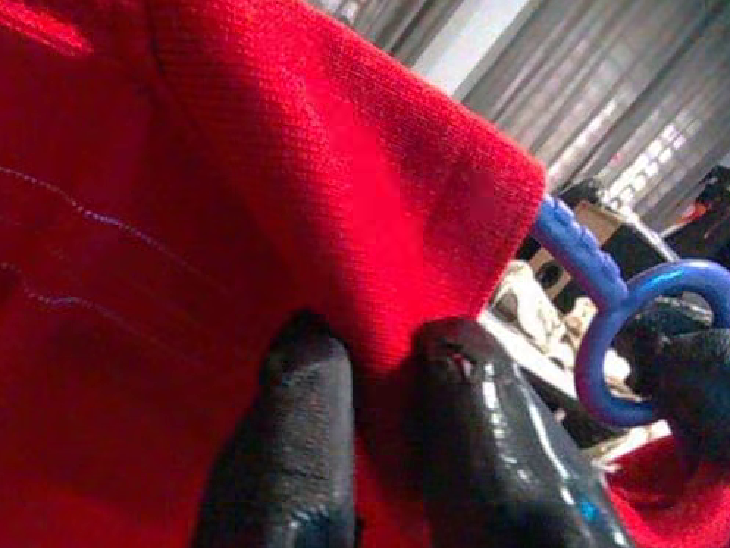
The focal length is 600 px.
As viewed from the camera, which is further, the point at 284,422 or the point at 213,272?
the point at 213,272

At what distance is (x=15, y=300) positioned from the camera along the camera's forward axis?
9.4 centimetres

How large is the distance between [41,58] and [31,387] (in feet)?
0.177

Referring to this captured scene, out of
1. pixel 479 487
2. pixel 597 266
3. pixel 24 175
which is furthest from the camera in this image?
pixel 597 266

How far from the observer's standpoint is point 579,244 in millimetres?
120

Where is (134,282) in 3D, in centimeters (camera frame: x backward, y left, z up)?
(-9.6, 3.8, -0.1)

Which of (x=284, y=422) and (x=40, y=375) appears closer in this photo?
(x=284, y=422)

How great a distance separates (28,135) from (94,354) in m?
0.037

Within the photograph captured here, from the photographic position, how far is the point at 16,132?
0.086 m

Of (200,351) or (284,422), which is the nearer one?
(284,422)

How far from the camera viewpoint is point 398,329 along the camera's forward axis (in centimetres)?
8.6

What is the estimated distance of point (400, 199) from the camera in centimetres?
9.3

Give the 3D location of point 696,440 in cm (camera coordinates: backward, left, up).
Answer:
(-14.7, -8.0, -4.0)

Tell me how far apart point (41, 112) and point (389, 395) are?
0.065 meters

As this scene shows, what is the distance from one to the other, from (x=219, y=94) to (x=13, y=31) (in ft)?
0.099

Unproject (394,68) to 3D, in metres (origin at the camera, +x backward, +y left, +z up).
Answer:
(-0.093, -0.004, 0.031)

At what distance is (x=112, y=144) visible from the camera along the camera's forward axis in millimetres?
88

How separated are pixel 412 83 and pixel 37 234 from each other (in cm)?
6.3

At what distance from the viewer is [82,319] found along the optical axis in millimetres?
96

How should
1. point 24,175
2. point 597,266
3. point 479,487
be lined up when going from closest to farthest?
point 479,487, point 24,175, point 597,266

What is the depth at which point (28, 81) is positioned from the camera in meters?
0.083

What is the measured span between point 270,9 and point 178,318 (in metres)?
0.051

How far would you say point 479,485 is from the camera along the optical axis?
6.3 centimetres
